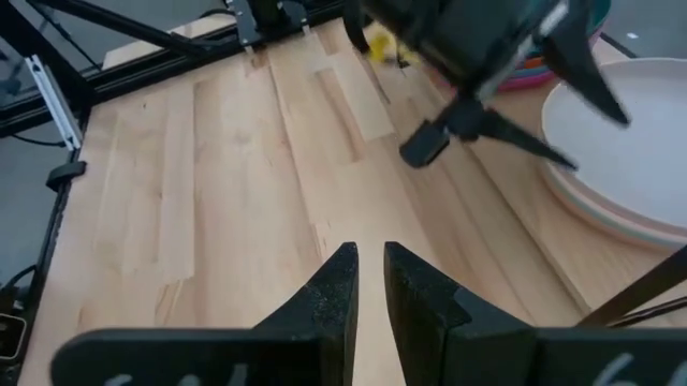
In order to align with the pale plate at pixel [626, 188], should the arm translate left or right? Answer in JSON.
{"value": "right"}
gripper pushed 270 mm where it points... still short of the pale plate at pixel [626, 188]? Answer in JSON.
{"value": false}
